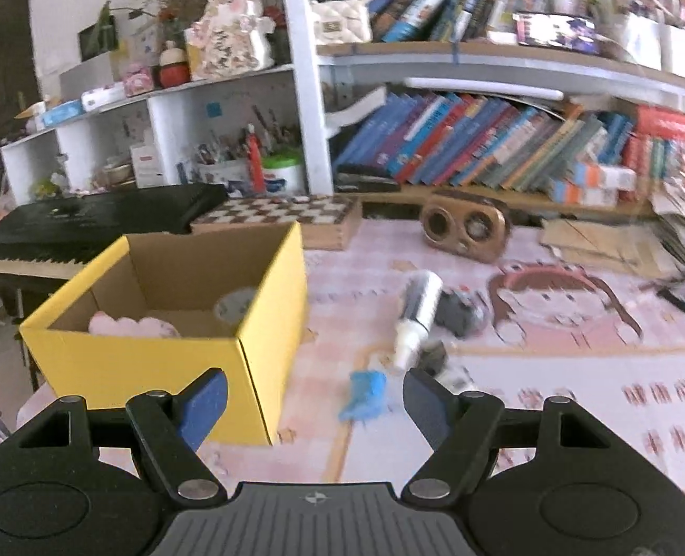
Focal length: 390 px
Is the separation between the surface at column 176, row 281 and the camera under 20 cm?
no
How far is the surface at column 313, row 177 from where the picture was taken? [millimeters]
740 mm
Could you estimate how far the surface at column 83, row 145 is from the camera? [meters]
0.989 m
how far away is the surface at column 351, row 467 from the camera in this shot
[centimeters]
28.9 cm
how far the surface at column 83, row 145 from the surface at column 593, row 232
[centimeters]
135.8 cm
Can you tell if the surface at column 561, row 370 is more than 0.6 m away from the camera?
no
